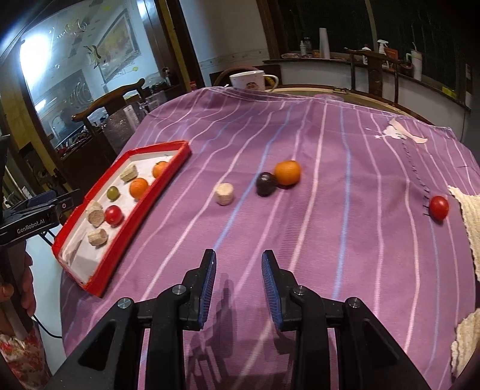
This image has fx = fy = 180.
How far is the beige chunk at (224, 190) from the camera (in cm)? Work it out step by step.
Actual size ≈ 2.9 cm
Opposite edges: (224, 182), (224, 205)
Apparent size = 205 − 182 = 23 px
Distance from the camera = focal length × actual size ÷ apparent size = 180 × 2.9 ÷ 23 = 22.7 cm
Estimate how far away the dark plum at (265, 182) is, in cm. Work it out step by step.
Actual size ≈ 2.9 cm
Opposite edges: (263, 172), (268, 196)
Apparent size = √((268 − 263)² + (196 − 172)²) = 25 px
Distance from the camera = focal length × actual size ÷ apparent size = 180 × 2.9 ÷ 25 = 20.9 cm
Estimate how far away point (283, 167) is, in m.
0.211
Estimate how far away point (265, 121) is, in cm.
36.9
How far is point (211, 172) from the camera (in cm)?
27.3
